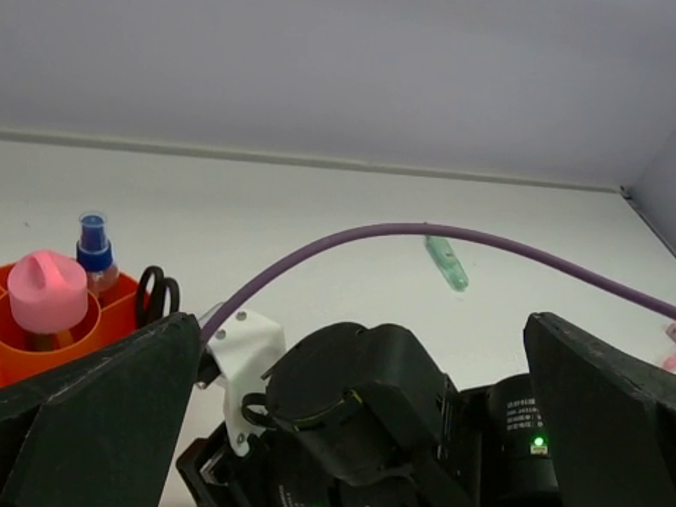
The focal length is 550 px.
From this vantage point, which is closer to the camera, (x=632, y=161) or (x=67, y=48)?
(x=67, y=48)

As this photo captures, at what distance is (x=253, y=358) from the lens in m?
0.303

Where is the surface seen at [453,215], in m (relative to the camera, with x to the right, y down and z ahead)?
(0.163, -0.053, 0.768)

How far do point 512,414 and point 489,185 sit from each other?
2.114 feet

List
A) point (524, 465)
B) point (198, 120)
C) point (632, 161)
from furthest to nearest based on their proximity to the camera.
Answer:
1. point (632, 161)
2. point (198, 120)
3. point (524, 465)

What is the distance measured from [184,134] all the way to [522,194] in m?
0.513

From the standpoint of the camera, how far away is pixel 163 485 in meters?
0.130

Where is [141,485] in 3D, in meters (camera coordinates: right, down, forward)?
(-0.041, 0.049, 0.119)

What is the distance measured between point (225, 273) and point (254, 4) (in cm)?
30.1

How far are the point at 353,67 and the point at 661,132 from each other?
0.593 m

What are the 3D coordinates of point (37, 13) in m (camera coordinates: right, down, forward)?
(-0.304, -0.243, 0.586)

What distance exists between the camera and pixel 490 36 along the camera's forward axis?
2.360 ft

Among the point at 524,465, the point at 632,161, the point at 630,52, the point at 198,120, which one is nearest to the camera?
the point at 524,465

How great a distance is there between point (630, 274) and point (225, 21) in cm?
65.0

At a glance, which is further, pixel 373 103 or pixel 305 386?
pixel 373 103

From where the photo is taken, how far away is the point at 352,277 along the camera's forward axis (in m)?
0.625

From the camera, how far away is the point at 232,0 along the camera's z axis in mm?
618

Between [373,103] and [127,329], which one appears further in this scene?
[373,103]

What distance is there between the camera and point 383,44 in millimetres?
695

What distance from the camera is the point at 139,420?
4.64 inches

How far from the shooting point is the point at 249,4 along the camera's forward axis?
0.625 meters

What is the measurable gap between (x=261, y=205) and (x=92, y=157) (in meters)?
0.196

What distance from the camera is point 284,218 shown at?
665mm
